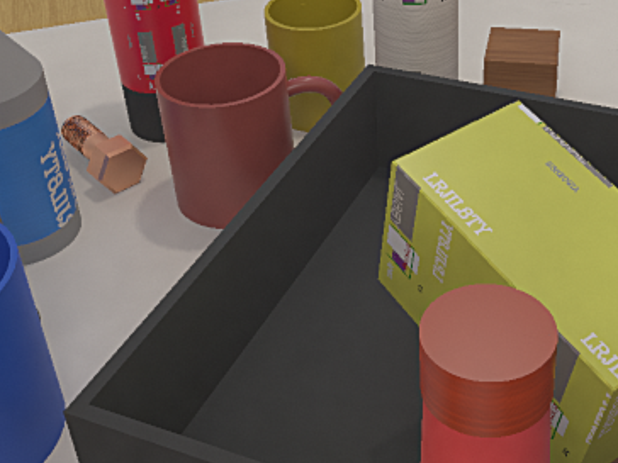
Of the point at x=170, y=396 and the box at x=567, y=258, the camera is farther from the point at x=170, y=396.
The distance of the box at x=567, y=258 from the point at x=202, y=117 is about 272 mm.
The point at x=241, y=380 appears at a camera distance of 533 mm.
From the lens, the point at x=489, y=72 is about 681 mm away.
